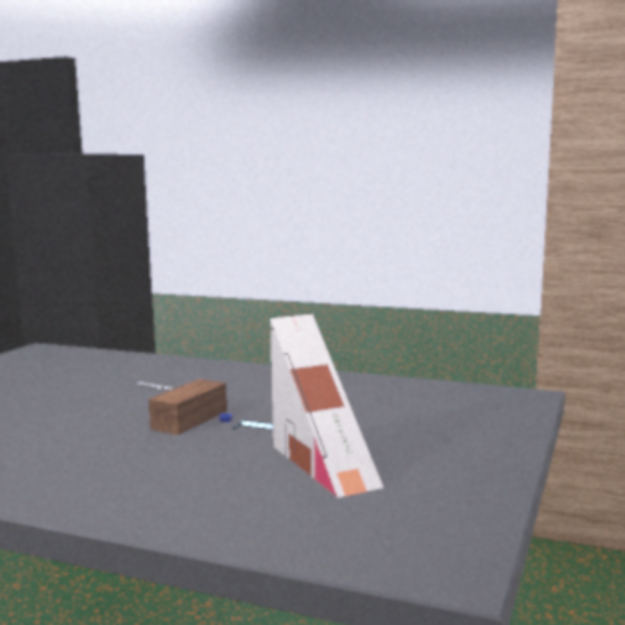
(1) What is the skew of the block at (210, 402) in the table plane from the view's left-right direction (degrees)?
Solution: 62°.
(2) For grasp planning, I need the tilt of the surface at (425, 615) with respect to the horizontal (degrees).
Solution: 89°.
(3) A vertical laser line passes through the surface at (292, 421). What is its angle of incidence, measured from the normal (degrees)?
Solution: 90°.
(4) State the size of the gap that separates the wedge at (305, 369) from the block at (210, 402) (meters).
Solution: 0.108 metres.
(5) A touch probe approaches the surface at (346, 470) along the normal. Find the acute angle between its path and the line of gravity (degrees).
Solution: 44°.
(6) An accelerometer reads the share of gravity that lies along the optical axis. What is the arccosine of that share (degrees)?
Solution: 79°.
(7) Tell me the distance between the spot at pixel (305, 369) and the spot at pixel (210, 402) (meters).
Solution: 0.177 metres.
